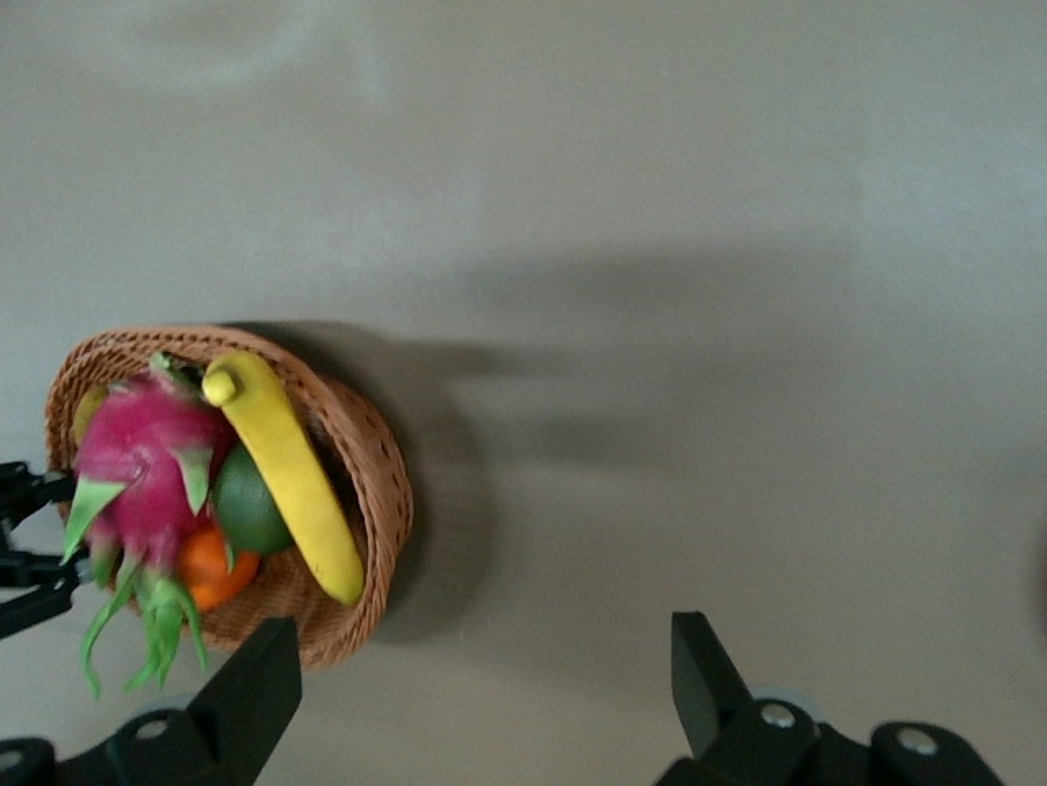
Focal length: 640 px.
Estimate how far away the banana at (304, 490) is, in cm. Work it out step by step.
Physical size ≈ 17.5 cm
Endpoints: (223, 356), (362, 586)
Size in the image = √((362 − 223)² + (586 − 356)²) = 269 px
Depth = focal length × physical size / size in the image = 640 × 17.5 / 269 = 41.6 cm
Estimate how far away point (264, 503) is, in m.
0.42
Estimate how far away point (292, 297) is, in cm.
45.9
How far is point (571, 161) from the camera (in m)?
0.35
